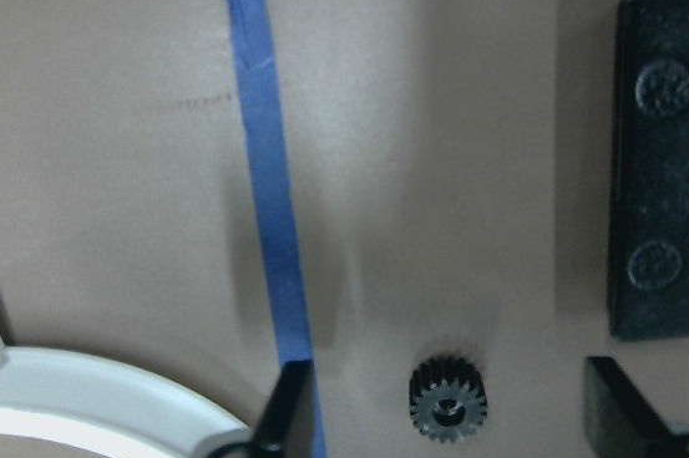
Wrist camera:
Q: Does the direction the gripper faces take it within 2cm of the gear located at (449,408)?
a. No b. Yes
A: b
